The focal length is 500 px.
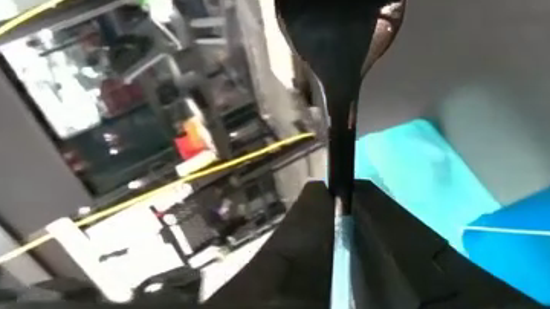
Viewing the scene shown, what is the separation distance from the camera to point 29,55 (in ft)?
10.381

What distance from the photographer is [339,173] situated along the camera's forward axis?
98 mm

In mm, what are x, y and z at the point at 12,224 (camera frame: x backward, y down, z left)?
(-3630, 491, 1871)

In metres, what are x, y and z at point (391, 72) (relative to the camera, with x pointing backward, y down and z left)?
(-0.420, -0.071, -0.101)

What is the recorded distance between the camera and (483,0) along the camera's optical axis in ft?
0.931

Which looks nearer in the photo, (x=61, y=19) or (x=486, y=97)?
(x=486, y=97)

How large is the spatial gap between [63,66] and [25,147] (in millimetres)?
616

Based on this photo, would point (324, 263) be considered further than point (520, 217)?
No

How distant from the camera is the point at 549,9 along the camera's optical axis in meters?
0.246

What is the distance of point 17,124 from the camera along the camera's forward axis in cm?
328.7

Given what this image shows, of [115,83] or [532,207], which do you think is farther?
[115,83]

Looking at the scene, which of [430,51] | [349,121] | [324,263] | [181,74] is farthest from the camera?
[181,74]

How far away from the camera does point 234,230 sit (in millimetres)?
2678

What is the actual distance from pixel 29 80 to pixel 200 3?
1.258 meters

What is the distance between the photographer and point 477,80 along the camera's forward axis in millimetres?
326

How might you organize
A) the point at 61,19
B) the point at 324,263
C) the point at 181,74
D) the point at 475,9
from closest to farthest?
the point at 324,263 → the point at 475,9 → the point at 181,74 → the point at 61,19

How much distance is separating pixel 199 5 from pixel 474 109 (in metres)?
2.795

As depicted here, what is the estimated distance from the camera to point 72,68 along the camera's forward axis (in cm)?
330.3

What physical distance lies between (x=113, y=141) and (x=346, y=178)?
372.7 cm

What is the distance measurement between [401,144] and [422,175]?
30 mm

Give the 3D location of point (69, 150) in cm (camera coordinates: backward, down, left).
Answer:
(-353.7, -3.2, 144.6)

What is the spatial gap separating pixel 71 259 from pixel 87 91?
1454 millimetres

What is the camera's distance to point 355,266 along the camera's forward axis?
9.1 centimetres
